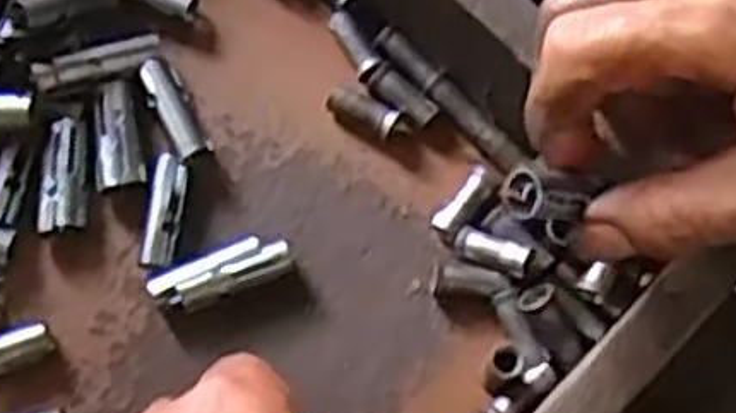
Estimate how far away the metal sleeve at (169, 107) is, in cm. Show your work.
Opposite edges: (149, 58), (195, 155)
Actual size ≈ 3.6 cm
Apparent size = √((195 - 149)² + (155 - 58)²) = 107 px
Focal length ≈ 1150 px
Depth = focal length · actual size / apparent size = 1150 · 3.6 / 107 = 38.7 cm
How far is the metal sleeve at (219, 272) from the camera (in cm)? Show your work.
Opposite edges: (152, 299), (289, 245)
Actual size ≈ 4.7 cm
Apparent size = √((289 - 152)² + (299 - 245)²) = 147 px
Depth = focal length · actual size / apparent size = 1150 · 4.7 / 147 = 36.8 cm
